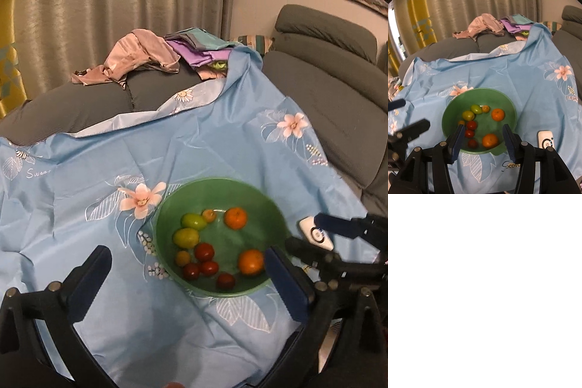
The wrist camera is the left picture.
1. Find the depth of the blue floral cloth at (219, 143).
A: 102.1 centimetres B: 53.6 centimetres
B: 53.6 centimetres
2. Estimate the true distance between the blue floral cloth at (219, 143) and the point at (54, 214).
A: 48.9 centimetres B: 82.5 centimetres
A: 48.9 centimetres
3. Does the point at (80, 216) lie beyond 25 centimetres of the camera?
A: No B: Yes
B: Yes
